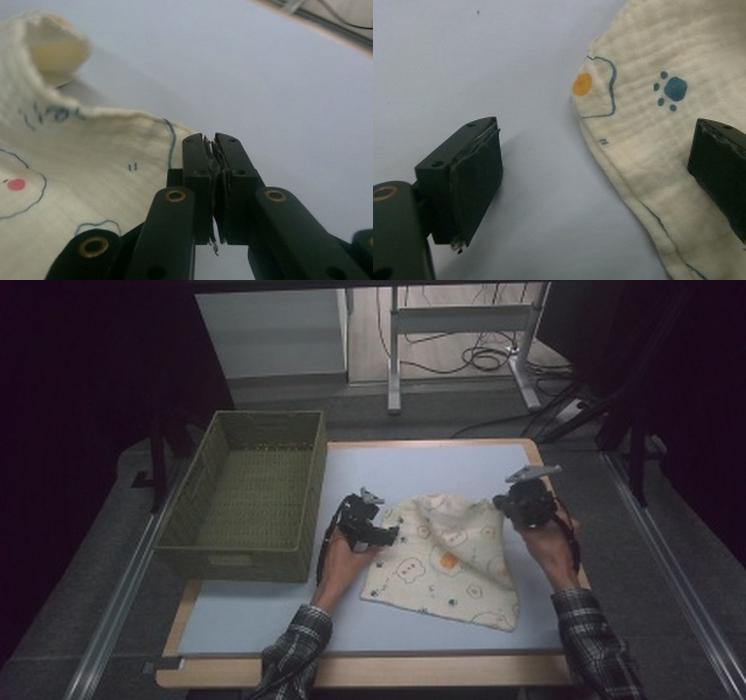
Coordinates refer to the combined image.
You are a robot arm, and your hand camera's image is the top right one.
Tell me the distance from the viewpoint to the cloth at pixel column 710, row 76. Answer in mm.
approximately 98 millimeters
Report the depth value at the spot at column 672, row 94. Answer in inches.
approximately 3.8 inches
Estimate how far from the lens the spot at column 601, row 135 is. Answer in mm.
approximately 94 millimeters
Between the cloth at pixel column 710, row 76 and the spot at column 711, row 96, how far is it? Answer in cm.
approximately 0.9 centimeters
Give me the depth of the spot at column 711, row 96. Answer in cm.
approximately 9.6 centimeters
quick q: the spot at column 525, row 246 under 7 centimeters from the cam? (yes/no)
no
